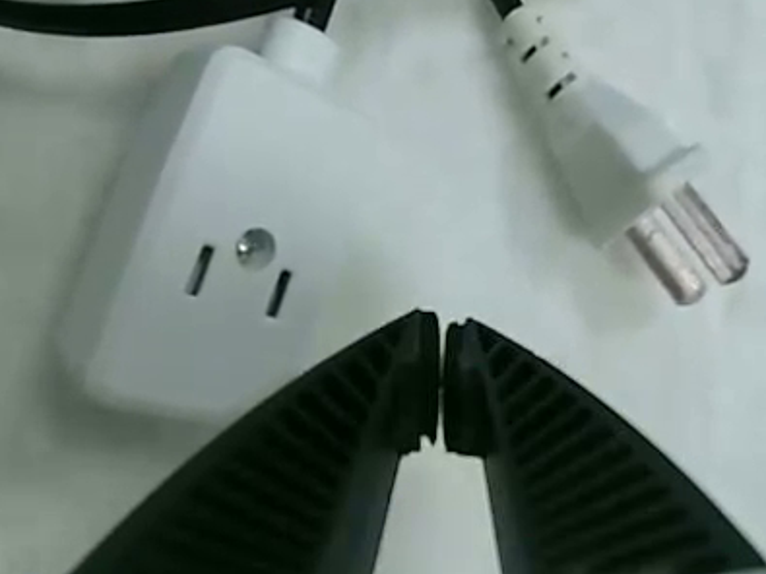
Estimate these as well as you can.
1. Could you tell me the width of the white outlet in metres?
Around 0.033 m, I'd say.
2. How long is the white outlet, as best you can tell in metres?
0.055 m, roughly.
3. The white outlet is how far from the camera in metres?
Close to 0.113 m.
